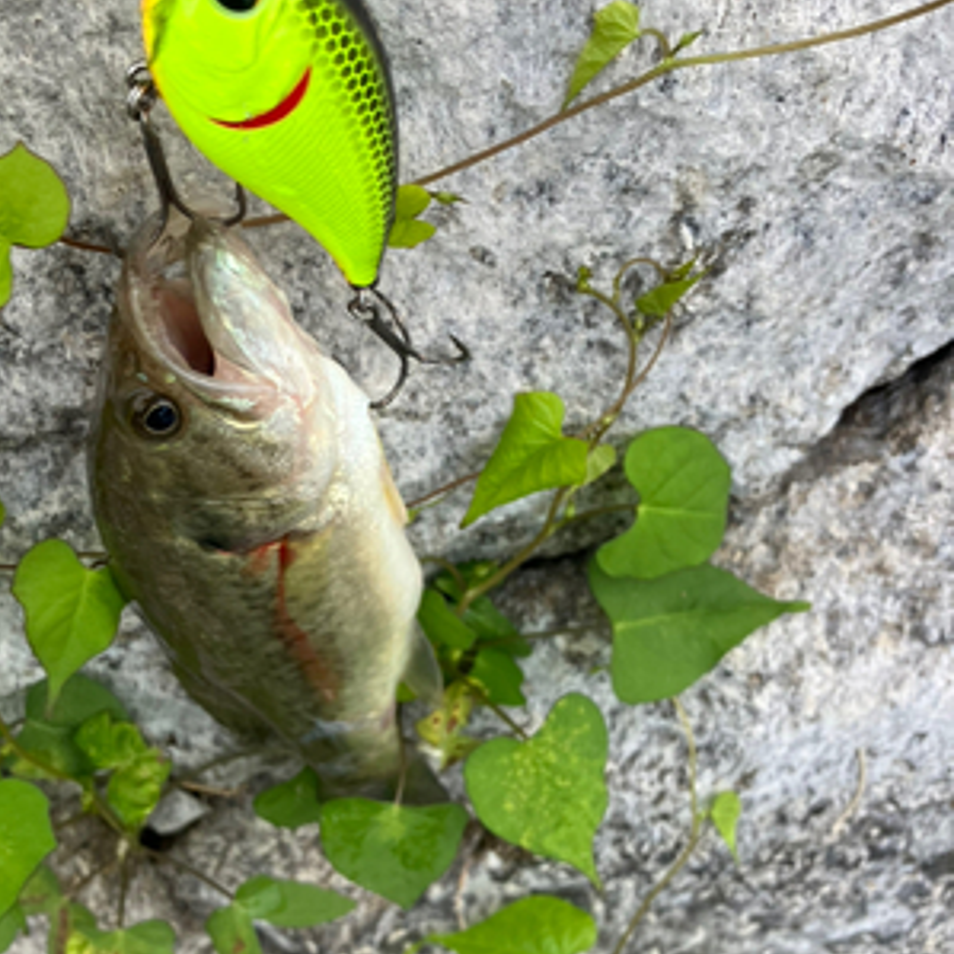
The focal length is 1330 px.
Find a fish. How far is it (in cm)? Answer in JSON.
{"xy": [256, 515], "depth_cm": 22.5}
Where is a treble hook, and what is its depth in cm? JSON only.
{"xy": [157, 151], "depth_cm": 19.5}
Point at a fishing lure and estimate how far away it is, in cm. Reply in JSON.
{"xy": [247, 55], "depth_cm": 17.3}
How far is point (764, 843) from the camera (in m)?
0.330
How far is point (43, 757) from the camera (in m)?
0.297
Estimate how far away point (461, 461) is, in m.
0.293
